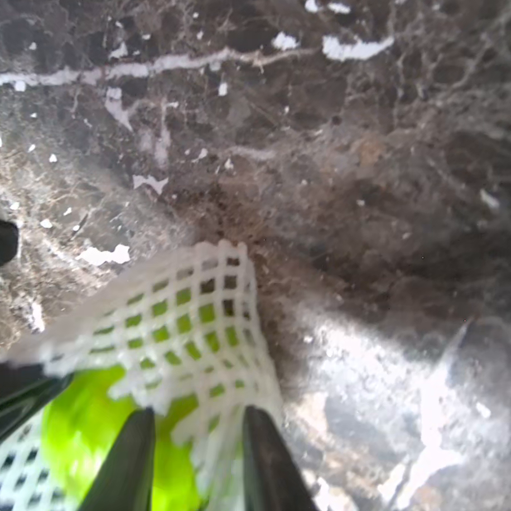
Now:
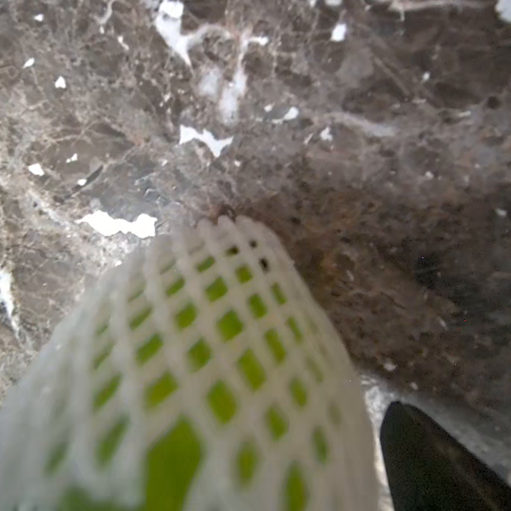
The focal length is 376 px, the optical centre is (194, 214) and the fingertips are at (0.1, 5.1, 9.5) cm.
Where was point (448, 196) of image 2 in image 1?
[320, 196]
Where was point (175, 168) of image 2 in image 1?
[134, 207]
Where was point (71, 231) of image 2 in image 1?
[74, 266]
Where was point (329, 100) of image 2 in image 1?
[226, 139]
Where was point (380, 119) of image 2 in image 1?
[262, 146]
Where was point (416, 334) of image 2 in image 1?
[321, 309]
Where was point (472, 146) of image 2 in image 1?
[329, 155]
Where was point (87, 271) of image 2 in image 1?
[89, 295]
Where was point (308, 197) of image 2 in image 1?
[225, 213]
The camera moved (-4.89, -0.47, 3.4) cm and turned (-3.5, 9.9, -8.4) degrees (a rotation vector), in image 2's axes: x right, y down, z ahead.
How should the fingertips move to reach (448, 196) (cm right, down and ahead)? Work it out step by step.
Same point in image 1: (320, 196)
Lens distortion: small
With the camera's turn undone = (320, 196) rotated by (3.5, -9.9, 8.4) degrees = (254, 187)
Disparity in x = 254 - 448 = -194 px
Pixels from centre = 254 - 194 = 60 px
Depth = (focal length * move right - pixels from centre * move ahead) / disparity = (376 * (-4.89) - 60 * 3.4) / (-194) = (-1838.64 - 204) / (-194) = -2042.64 / (-194) = 10.5 cm
Right of the camera = (x - centre x) * depth / focal length = (448 - 194) * 10.5 / 376 = 7.1 cm
Down from the camera = (y - centre y) * depth / focal length = (196 - 214) * 10.5 / 376 = -0.5 cm
Offset = (right, down, depth) - fingertips = (7.1, -0.5, 10.5) - (0.1, 5.1, 9.5) = (7.0, -5.6, 1.0) cm
Between the fingers? no
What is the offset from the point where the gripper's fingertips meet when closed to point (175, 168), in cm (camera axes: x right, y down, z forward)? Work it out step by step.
Same point in image 1: (134, 207)
Lens distortion: small
With the camera's turn undone = (134, 207) rotated by (3.5, -9.9, 8.4) degrees = (68, 169)
Disparity in x = 68 - 175 = -107 px
Pixels from centre = 68 - 194 = -126 px
Depth = (focal length * move right - pixels from centre * move ahead) / disparity = (376 * (-4.89) - (-126) * 3.4) / (-107) = (-1838.64 - (-428.4)) / (-107) = -1410.24 / (-107) = 13.2 cm
Right of the camera = (x - centre x) * depth / focal length = (175 - 194) * 13.2 / 376 = -0.7 cm
Down from the camera = (y - centre y) * depth / focal length = (168 - 214) * 13.2 / 376 = -1.6 cm
Offset = (right, down, depth) - fingertips = (-0.7, -1.6, 13.2) - (0.1, 5.1, 9.5) = (-0.8, -6.7, 3.7) cm
Between the fingers? no
